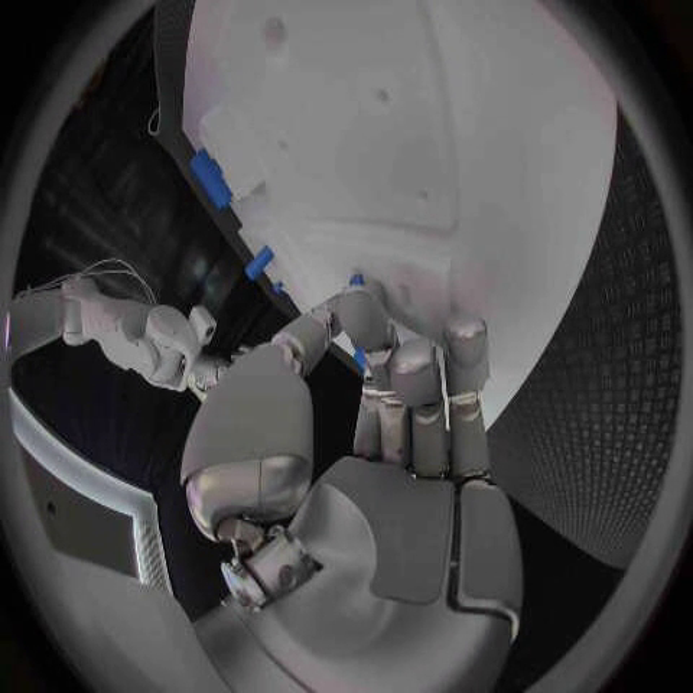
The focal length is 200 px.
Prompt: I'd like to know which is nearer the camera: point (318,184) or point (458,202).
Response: Point (458,202).

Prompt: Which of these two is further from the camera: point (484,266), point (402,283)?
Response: Point (402,283).

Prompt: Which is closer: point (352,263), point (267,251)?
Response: Point (352,263).

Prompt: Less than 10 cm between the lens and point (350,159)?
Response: Yep.

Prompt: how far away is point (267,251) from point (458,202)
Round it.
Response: About 20 cm.

